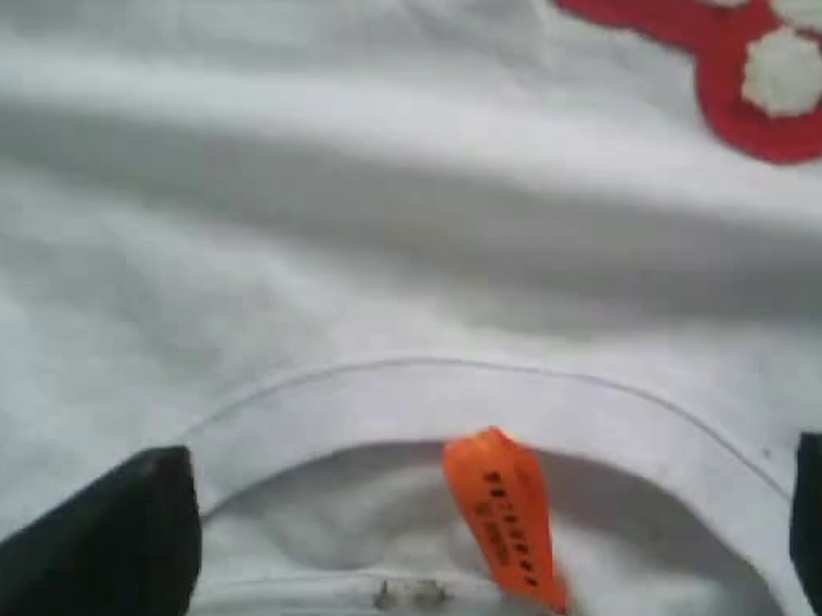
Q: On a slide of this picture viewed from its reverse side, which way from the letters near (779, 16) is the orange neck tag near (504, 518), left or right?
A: Right
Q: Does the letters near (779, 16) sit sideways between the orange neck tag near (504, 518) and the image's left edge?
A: No
